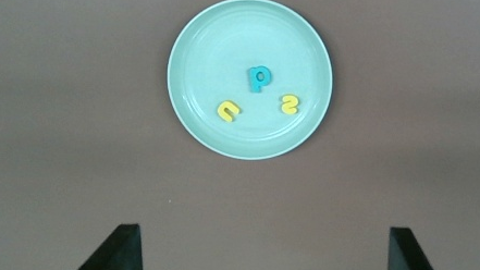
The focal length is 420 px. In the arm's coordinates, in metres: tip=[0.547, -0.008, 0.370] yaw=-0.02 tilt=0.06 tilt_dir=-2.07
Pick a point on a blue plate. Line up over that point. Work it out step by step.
Blue plate: pixel (240, 37)
Spot straight below the gripper: (293, 80)
Offset right in the image ≈ -0.064 m
Offset up in the image ≈ 0.055 m
Image right, in the arm's axes = (cos(yaw), sin(yaw)) = (cos(-0.02), sin(-0.02)) = (1.000, -0.020)
Image up, in the arm's axes = (-sin(yaw), cos(yaw)) = (0.020, 1.000)
Move = offset right × image right + offset up × image up = -0.064 × (1.000, -0.020) + 0.055 × (0.020, 1.000) = (-0.063, 0.056) m
New position = tip + move = (0.547, -0.008) + (-0.063, 0.056) = (0.484, 0.048) m
Distance to move = √((-0.063)² + 0.056²) = 0.084 m
Lined up already (within 0.02 m)? 0.084 ≥ 0.02, so no
